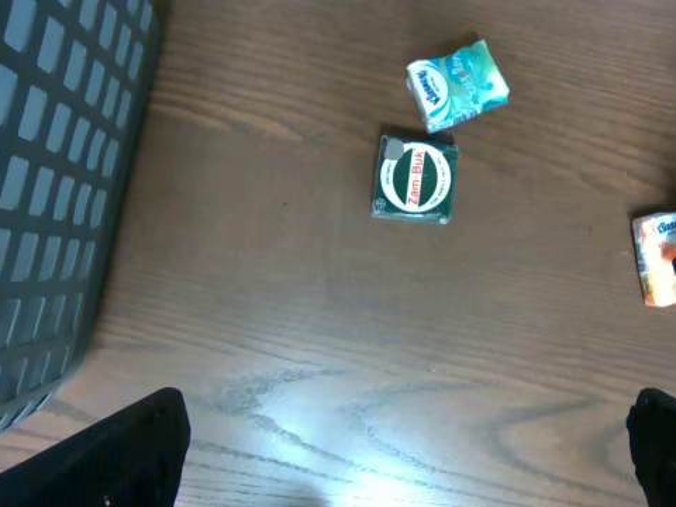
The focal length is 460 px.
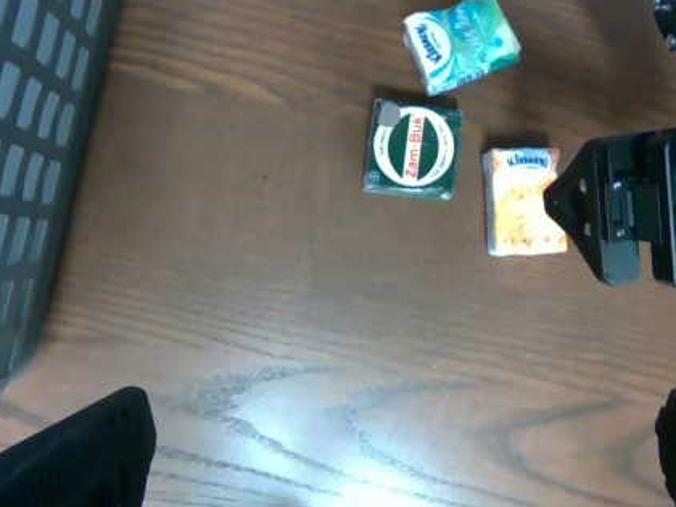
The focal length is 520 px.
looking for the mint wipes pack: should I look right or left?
right
